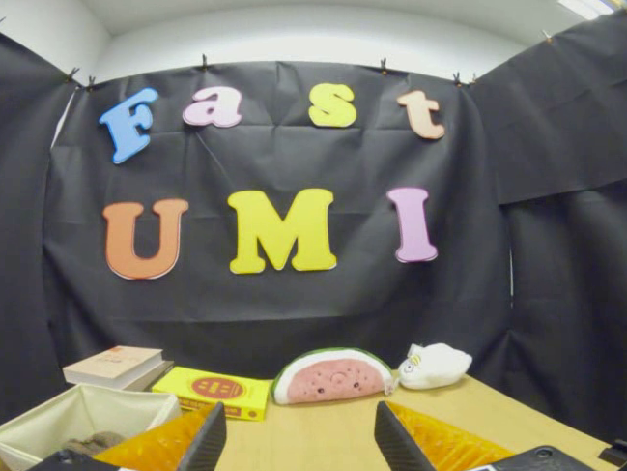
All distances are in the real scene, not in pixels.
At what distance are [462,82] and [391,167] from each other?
2.537ft

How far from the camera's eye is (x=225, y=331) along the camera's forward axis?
946 mm

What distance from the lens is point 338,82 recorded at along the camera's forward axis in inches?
45.78

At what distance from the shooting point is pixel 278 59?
46.44 inches

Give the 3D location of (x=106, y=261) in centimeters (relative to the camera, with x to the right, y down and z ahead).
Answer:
(-75.9, 8.8, 95.9)

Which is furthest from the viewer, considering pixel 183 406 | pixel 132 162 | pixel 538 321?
pixel 132 162

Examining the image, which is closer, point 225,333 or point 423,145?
point 225,333

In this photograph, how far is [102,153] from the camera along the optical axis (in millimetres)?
1050

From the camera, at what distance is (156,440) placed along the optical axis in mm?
85

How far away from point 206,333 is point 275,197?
1.875 ft

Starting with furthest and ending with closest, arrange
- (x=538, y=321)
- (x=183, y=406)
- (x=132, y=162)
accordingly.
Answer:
1. (x=132, y=162)
2. (x=538, y=321)
3. (x=183, y=406)

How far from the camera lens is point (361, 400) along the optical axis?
26.11 inches

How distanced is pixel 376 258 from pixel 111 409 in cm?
90.5

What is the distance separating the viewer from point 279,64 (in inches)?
45.33

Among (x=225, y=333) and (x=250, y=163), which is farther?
(x=250, y=163)

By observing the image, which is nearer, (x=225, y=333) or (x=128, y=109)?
(x=225, y=333)

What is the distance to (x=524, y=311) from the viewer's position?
0.964m

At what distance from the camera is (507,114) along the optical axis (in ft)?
3.422

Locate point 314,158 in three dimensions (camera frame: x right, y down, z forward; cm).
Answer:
(0.4, -31.8, 108.5)

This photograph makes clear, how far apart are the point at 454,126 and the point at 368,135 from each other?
39.7 centimetres

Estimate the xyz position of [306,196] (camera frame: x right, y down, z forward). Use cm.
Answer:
(-2.3, -15.2, 106.2)

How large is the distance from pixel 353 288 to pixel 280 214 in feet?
1.224

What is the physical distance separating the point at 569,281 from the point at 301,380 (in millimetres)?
953
